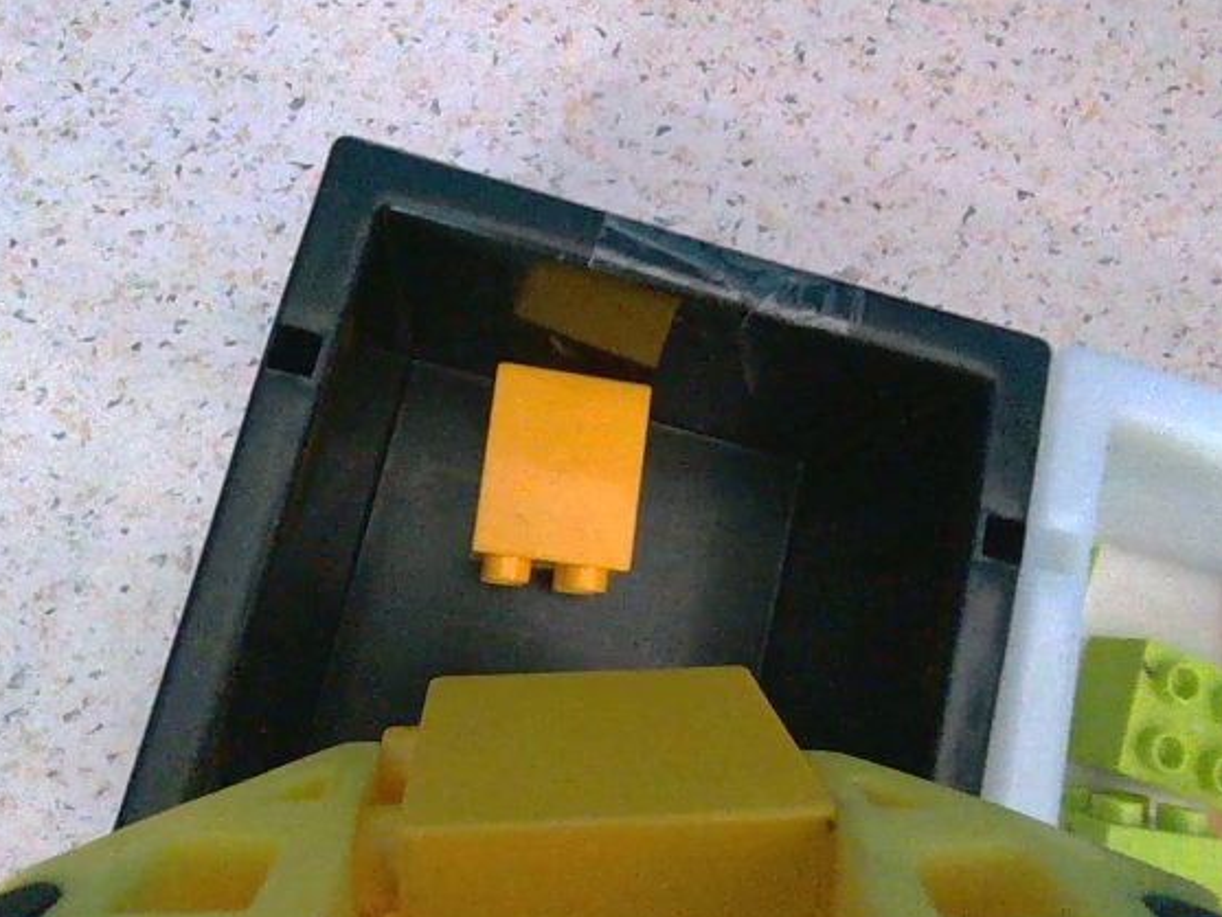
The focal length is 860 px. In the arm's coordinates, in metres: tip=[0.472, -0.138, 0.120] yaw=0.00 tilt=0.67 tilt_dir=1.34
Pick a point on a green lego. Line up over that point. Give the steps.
Green lego: at (1166, 718)
Going straight down, the gripper lands at: (595, 799)
Error right in the picture ≈ 0.147 m
Error up in the picture ≈ -0.001 m
Picture right, in the arm's axes = (cos(yaw), sin(yaw)) = (cos(0.00), sin(0.00)) = (1.000, 0.000)
Picture up, in the arm's axes = (-sin(yaw), cos(yaw)) = (0.000, 1.000)
Move = error right × picture right + error up × picture up = 0.147 × (1.000, 0.000) + (-0.001) × (0.000, 1.000) = (0.147, -0.001) m
Goal = tip + move = (0.472, -0.138) + (0.147, -0.001) = (0.619, -0.139) m
Length of the move = √(0.147² + (-0.001)²) = 0.147 m
Lined up before moving (within 0.02 m)? 0.147 ≥ 0.02, so no
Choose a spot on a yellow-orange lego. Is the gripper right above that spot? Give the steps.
Yellow-orange lego: at (567, 442)
Going straight down, the gripper lands at: (595, 799)
Error right in the picture ≈ 0.006 m (as if seen from straight overhead; perspective puts the point's pixel left of the landing spot)
Error up in the picture ≈ 0.056 m
Picture right, in the arm's axes = (cos(yaw), sin(yaw)) = (cos(0.00), sin(0.00)) = (1.000, 0.000)
Picture up, in the arm's axes = (-sin(yaw), cos(yaw)) = (0.000, 1.000)
Move = error right × picture right + error up × picture up = 0.006 × (1.000, 0.000) + 0.056 × (0.000, 1.000) = (0.006, 0.056) m
Goal = tip + move = (0.472, -0.138) + (0.006, 0.056) = (0.478, -0.082) m
Length of the move = √(0.006² + 0.056²) = 0.056 m
Lined up (within 0.02 m)? 0.056 ≥ 0.02, so no
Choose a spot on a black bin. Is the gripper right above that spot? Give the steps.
Black bin: at (843, 431)
Going straight down, the gripper lands at: (595, 799)
Error right in the picture ≈ 0.063 m
Error up in the picture ≈ 0.059 m
Picture right, in the arm's axes = (cos(yaw), sin(yaw)) = (cos(0.00), sin(0.00)) = (1.000, 0.000)
Picture up, in the arm's axes = (-sin(yaw), cos(yaw)) = (0.000, 1.000)
Move = error right × picture right + error up × picture up = 0.063 × (1.000, 0.000) + 0.059 × (0.000, 1.000) = (0.063, 0.059) m
Goal = tip + move = (0.472, -0.138) + (0.063, 0.059) = (0.535, -0.079) m
Length of the move = √(0.063² + 0.059²) = 0.086 m
Lined up (within 0.02 m)? 0.086 ≥ 0.02, so no
